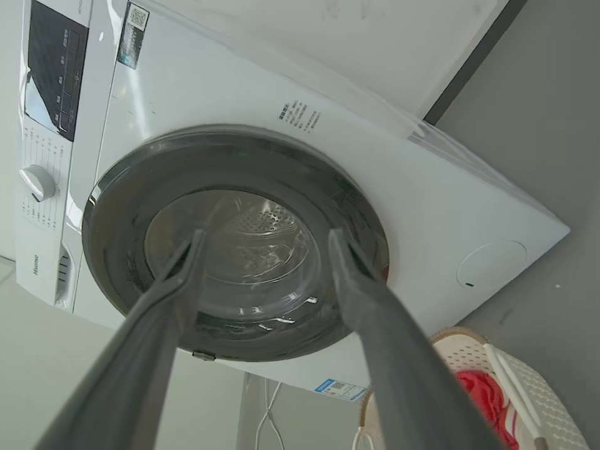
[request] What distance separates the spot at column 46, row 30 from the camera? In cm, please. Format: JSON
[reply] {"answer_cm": 32.7}
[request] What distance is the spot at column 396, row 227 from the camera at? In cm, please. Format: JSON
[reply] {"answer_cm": 49.6}
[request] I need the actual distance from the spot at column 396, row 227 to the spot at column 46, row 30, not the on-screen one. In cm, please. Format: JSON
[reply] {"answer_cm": 53.9}
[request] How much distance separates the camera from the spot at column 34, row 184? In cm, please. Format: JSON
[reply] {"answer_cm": 41.8}
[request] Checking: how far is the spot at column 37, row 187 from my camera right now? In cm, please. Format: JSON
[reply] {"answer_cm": 41.9}
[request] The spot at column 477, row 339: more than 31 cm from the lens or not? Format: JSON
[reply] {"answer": true}
